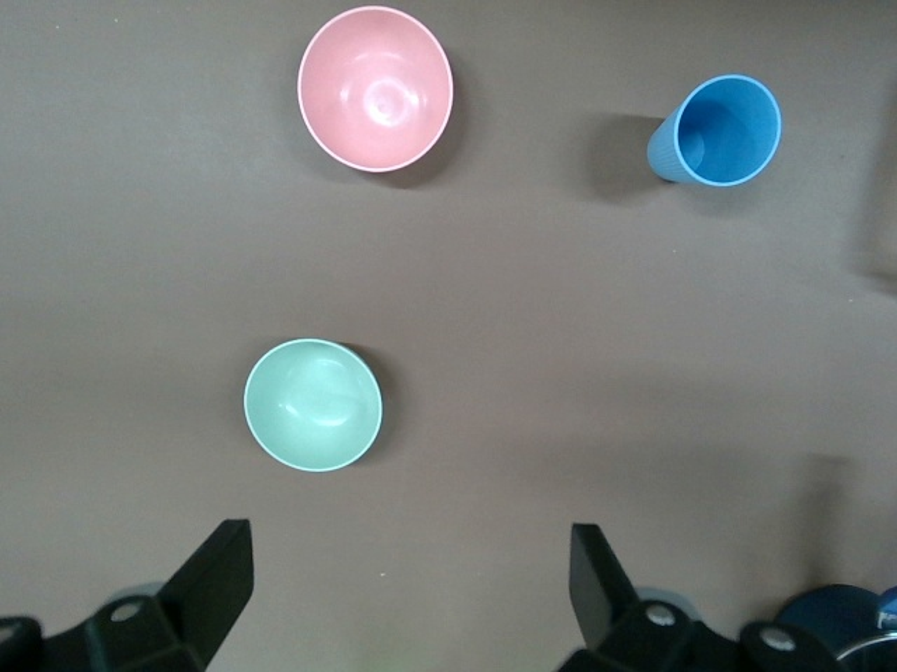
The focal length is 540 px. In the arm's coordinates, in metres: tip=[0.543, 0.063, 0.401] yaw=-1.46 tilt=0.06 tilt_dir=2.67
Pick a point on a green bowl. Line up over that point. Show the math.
Green bowl: pixel (313, 402)
Going straight down, the gripper lands at: (450, 331)
Gap right in the image ≈ -0.147 m
Gap up in the image ≈ -0.074 m
Image right, in the arm's axes = (cos(yaw), sin(yaw)) = (cos(-1.46), sin(-1.46)) = (0.111, -0.994)
Image up, in the arm's axes = (-sin(yaw), cos(yaw)) = (0.994, 0.111)
Move = gap right × image right + gap up × image up = -0.147 × (0.111, -0.994) + (-0.074) × (0.994, 0.111) = (-0.090, 0.138) m
Goal = tip + move = (0.543, 0.063) + (-0.090, 0.138) = (0.453, 0.201) m
Length of the move = √((-0.090)² + 0.138²) = 0.165 m
Already lined up (within 0.02 m)? 0.165 ≥ 0.02, so no
